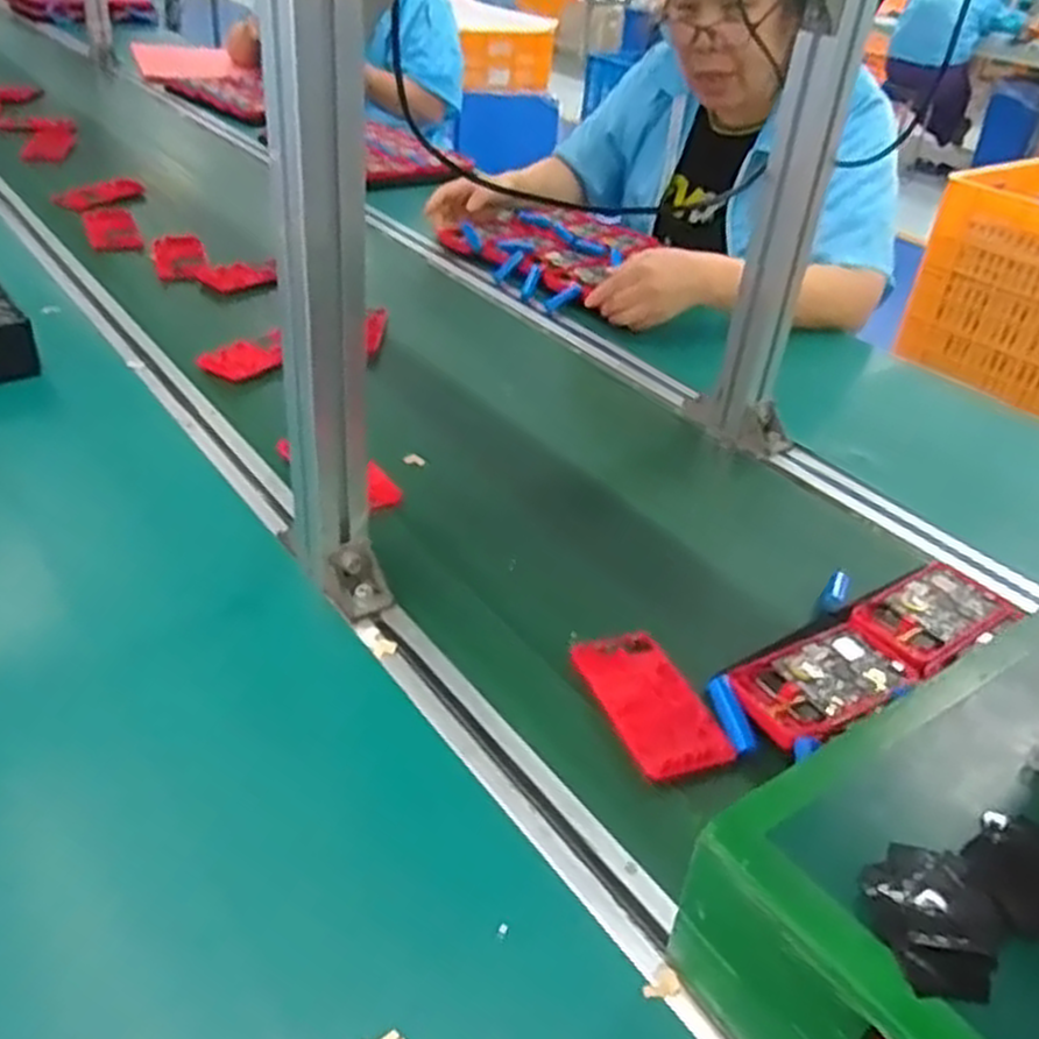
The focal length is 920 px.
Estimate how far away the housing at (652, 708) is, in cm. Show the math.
Endpoints: (607, 637), (695, 773)
Real span ~ 10.4 cm
Span in pixels = sqrt((695 - 607)**2 + (773 - 637)**2) = 162 px
Distance from the camera = focal length * real span / span in pixels = 920 * 10.4 / 162 = 59.1 cm
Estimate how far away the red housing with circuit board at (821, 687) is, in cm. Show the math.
Endpoints: (750, 719), (883, 652)
Real span ~ 9.8 cm
Span in pixels = sqrt((883 - 750)**2 + (719 - 652)**2) = 149 px
Distance from the camera = focal length * real span / span in pixels = 920 * 9.8 / 149 = 60.5 cm
